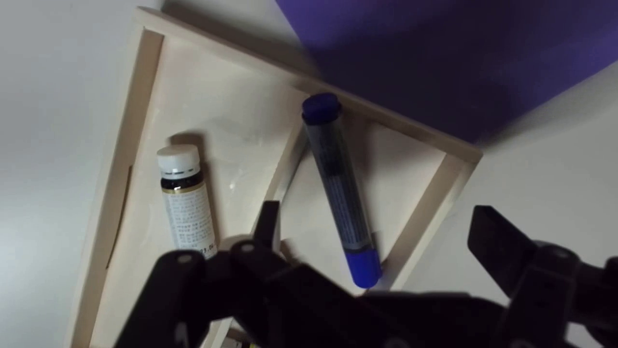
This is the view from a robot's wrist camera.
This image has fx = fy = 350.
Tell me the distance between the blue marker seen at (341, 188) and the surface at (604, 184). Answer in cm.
The distance of the blue marker seen at (341, 188) from the surface at (604, 184) is about 17.1cm.

